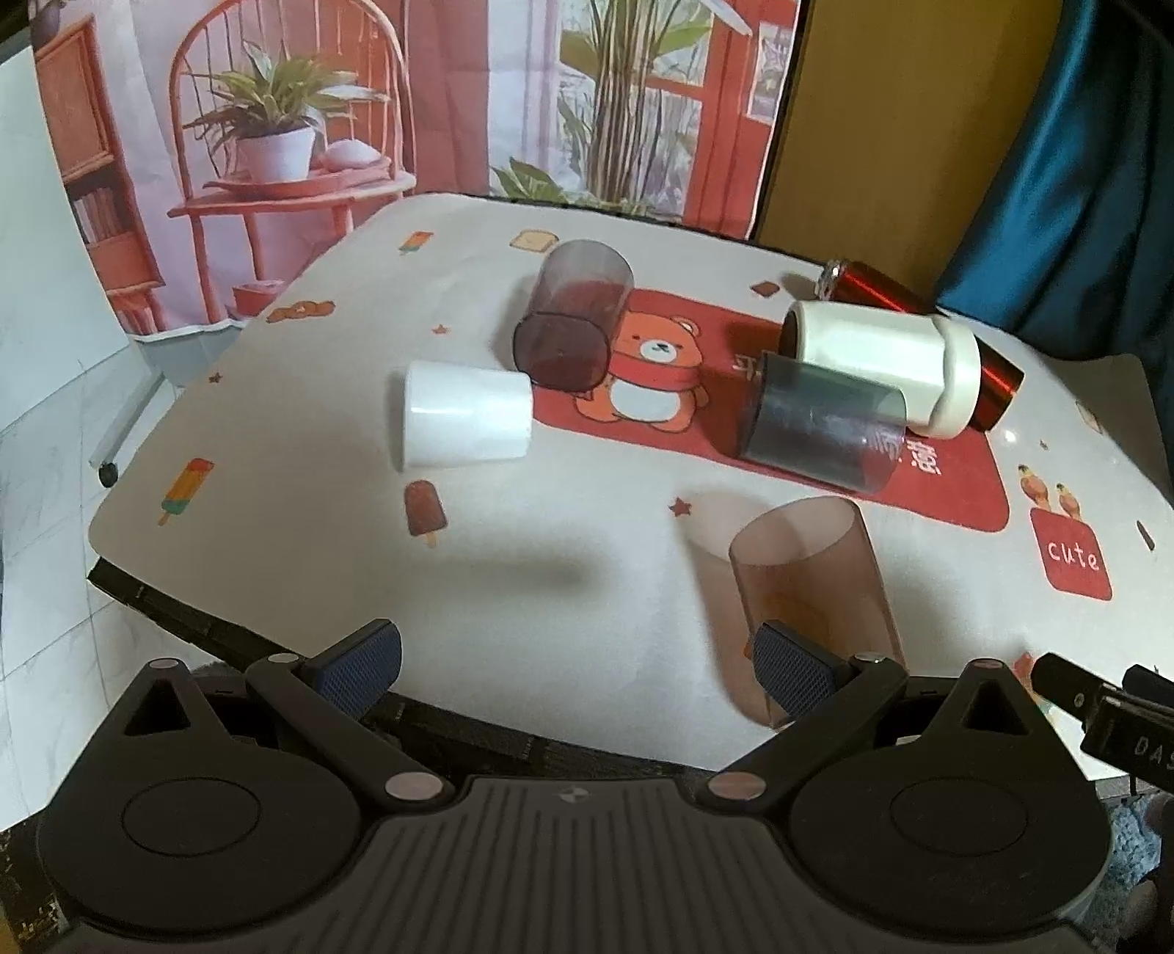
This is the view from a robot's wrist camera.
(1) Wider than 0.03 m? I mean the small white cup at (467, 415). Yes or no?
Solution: Yes
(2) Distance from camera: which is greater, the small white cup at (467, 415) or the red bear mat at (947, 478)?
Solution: The red bear mat sits farther back.
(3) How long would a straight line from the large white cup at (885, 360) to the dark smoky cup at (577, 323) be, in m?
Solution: That's roughly 0.196 m.
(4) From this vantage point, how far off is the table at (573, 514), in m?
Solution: About 0.287 m from the camera.
